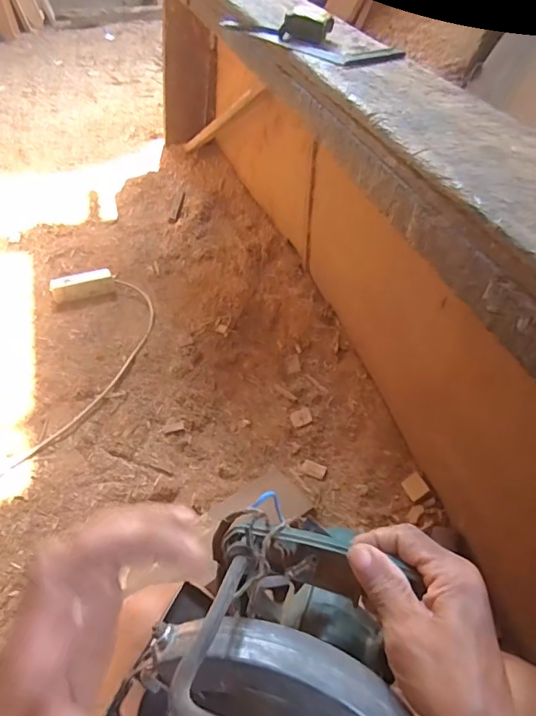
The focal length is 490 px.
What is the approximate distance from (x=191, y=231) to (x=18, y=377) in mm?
711

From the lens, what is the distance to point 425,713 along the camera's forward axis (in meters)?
0.278

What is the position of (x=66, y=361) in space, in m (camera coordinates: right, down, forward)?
(-0.475, 0.009, 1.168)

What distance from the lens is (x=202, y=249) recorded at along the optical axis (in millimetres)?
1549

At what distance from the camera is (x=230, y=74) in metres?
1.789

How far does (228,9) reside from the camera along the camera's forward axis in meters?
1.011

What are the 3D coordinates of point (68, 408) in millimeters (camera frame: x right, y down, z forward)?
(-431, 109, 1071)

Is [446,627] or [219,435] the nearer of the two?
[446,627]

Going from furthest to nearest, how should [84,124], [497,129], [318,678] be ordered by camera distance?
[84,124], [497,129], [318,678]

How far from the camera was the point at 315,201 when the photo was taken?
3.844ft

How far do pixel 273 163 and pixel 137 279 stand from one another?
517 millimetres

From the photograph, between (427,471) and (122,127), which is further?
(122,127)

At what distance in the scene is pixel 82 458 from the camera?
0.970 m

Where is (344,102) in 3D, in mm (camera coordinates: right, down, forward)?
(96, -318, 615)

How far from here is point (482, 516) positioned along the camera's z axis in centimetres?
72.7

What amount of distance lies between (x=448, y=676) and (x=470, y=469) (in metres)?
0.502

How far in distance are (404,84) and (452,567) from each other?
59.6 cm

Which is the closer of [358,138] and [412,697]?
[412,697]

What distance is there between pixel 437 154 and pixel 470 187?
72 mm

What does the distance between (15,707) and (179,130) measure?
79.59 inches

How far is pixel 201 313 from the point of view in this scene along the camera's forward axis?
1.303 m

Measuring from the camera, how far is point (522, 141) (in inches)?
20.83

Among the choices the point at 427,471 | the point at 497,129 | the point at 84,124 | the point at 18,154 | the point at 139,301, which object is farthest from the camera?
the point at 84,124
